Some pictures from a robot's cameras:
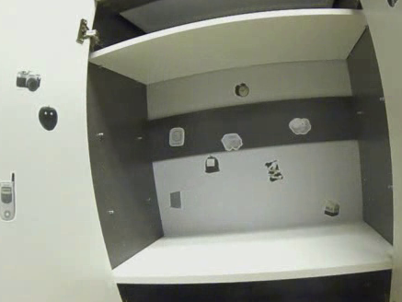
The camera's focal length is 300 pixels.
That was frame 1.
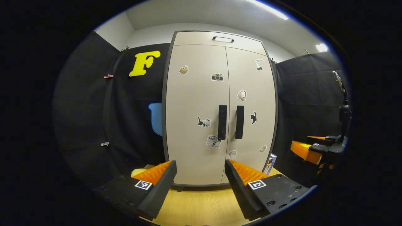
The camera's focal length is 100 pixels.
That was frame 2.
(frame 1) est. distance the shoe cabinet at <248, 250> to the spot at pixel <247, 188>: 16 cm
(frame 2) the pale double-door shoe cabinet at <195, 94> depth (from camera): 39 cm
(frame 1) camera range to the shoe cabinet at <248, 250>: 40 cm
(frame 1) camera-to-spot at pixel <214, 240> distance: 48 cm
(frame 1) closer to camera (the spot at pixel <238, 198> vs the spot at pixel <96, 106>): the spot at pixel <96, 106>
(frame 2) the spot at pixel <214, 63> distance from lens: 39 cm
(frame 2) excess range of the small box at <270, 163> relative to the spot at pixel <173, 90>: 9 cm
